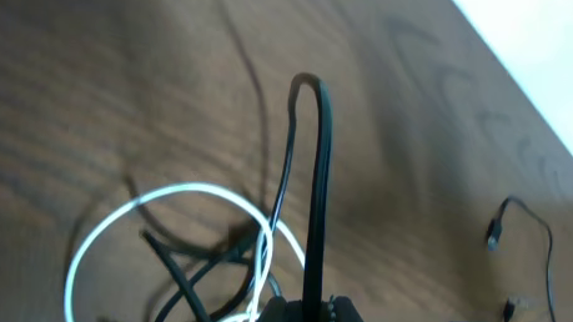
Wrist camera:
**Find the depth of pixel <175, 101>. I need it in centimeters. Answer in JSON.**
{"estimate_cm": 24.3}

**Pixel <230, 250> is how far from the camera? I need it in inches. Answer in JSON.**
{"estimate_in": 10.2}

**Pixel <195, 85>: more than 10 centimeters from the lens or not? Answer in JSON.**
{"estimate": true}

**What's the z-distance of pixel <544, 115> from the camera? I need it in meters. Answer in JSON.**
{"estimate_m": 0.656}

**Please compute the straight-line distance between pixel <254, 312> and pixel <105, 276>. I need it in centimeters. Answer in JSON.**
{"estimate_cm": 10.0}

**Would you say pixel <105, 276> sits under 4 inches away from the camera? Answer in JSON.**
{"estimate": false}

